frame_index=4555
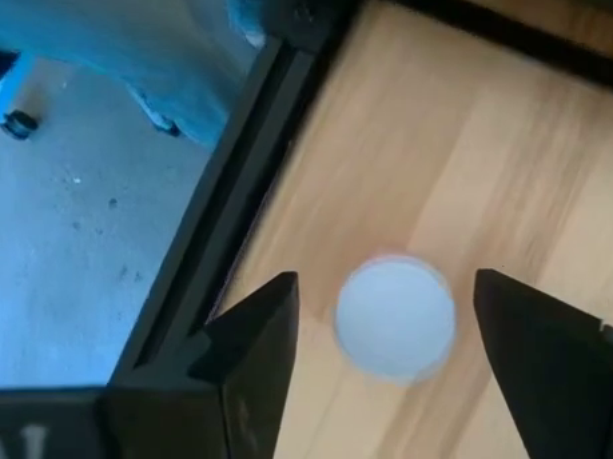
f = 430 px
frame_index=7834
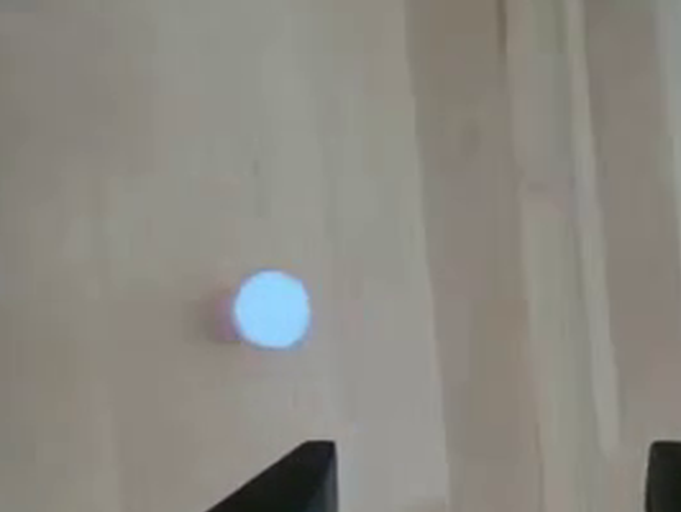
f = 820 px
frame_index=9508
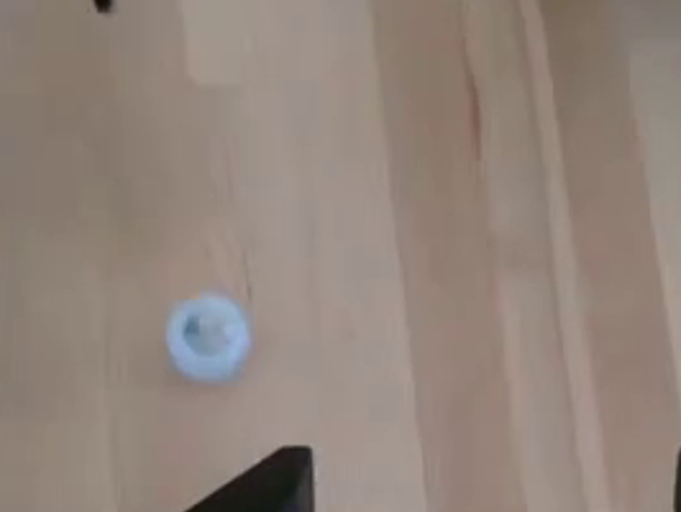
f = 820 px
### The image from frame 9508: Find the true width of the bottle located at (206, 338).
37 mm

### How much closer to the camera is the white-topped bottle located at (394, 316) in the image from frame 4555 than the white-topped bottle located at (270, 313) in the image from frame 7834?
190 mm

